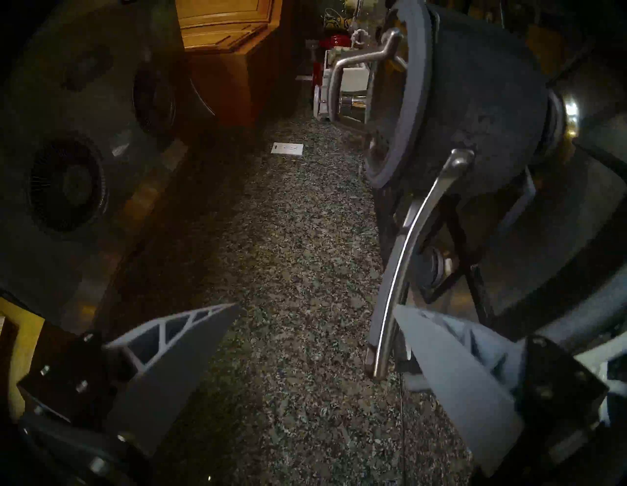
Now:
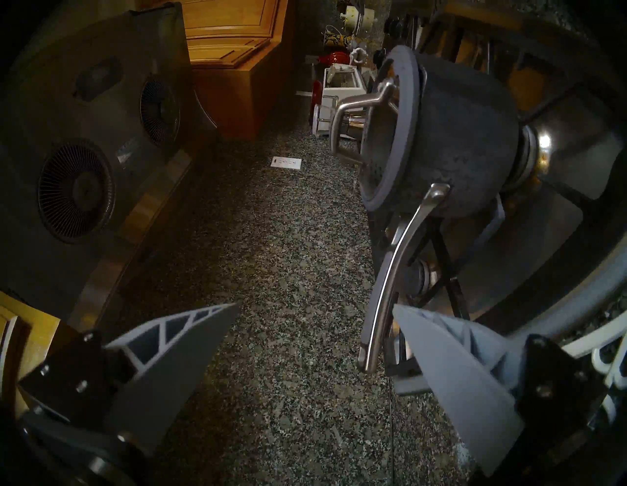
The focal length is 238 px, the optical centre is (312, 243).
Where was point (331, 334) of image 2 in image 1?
[338, 327]
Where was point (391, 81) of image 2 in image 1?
[397, 31]
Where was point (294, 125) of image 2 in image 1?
[294, 110]
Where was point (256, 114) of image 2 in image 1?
[254, 99]
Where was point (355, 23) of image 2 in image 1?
[355, 4]
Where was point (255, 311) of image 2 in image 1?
[256, 305]
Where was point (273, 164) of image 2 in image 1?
[274, 150]
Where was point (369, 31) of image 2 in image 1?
[370, 13]
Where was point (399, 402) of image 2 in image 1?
[410, 399]
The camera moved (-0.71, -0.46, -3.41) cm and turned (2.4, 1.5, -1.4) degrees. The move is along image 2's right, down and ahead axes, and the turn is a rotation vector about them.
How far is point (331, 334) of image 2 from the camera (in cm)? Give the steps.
Match in image 1: (338, 327)
Lens distortion: small
Without the rotation = (338, 327) rotated by (-2.4, -1.5, 1.4) degrees = (330, 339)
Disparity in y = 339 − 334 = 5 px, too small to triangulate
Estimated depth ≈ 50.8 cm
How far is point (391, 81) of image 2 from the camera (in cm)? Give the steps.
Match in image 1: (397, 31)
Lens distortion: too large to triangulate
Estimated depth ≈ 17.3 cm
